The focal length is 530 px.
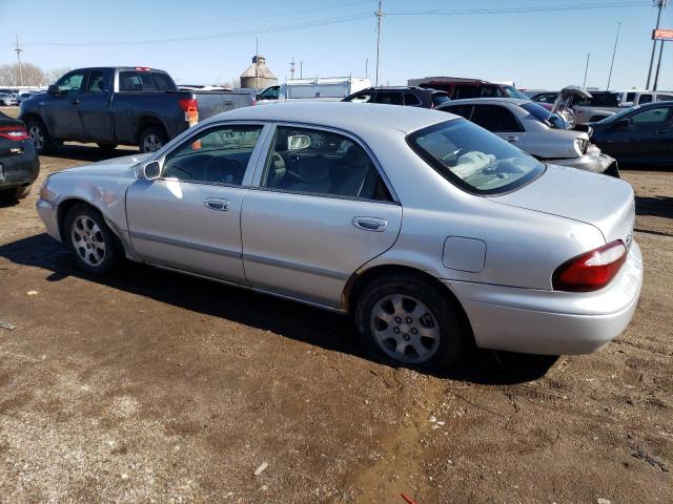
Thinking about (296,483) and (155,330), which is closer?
(296,483)

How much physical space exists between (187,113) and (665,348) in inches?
347

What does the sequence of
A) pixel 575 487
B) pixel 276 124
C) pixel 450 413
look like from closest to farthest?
pixel 575 487
pixel 450 413
pixel 276 124

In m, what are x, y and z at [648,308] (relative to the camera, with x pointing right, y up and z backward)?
(2.50, -0.45, -4.23)

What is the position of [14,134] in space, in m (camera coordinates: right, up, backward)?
(-4.23, 1.54, -6.92)

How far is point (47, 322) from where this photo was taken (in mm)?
4023

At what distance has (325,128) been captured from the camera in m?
3.57

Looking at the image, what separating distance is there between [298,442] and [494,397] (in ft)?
3.94

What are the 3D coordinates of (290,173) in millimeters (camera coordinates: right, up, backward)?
(-322, 552, -3715)

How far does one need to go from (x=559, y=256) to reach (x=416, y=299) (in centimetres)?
85

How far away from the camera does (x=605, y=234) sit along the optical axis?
281 centimetres

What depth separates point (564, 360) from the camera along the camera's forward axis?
350 cm

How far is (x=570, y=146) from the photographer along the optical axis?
7777 millimetres

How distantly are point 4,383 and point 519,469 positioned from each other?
2981mm

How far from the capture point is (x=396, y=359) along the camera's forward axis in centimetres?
342

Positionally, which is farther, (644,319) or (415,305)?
(644,319)

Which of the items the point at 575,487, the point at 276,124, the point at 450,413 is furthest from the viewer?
the point at 276,124

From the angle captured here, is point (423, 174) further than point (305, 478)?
Yes

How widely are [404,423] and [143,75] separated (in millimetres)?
10597

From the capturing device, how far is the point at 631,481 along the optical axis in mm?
2434

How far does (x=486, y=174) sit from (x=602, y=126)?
10302 mm

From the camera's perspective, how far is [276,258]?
12.0ft

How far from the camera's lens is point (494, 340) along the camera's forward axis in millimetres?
3055
